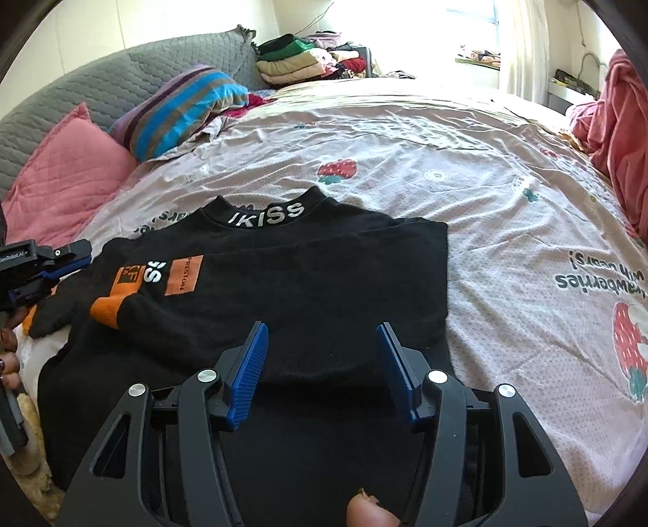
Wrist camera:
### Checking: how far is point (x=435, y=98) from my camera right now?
Roughly 71.4 cm from the viewpoint.

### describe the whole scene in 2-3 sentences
A black long-sleeved top with orange details is spread out on a bed, with black gripper jaws with blue tips in front of it. Pillows rest against a grey padded headboard, and a pile of folded clothes sits at the far side of the bed. A bright window with a pale curtain is in the background.

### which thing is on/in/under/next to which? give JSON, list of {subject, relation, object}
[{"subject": "black top", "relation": "on", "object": "bed"}, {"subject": "striped pillow", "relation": "next to", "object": "pink pillow"}, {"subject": "pink pillow", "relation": "next to", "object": "grey headboard"}]

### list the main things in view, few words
bed, black top, pillows, folded clothes, curtain, pink cloth, grippers

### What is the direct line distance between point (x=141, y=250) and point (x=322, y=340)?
About 27.7 cm apart.

